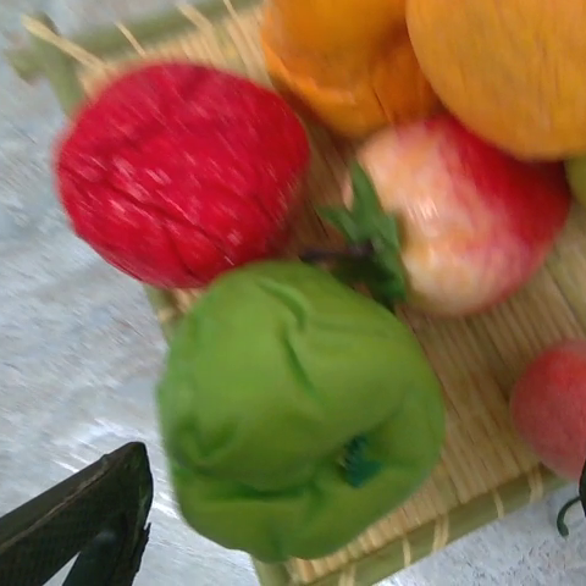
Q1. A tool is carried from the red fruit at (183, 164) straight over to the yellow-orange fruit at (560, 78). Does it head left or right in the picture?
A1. Right.

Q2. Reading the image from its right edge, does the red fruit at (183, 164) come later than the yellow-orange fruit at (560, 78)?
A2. Yes.

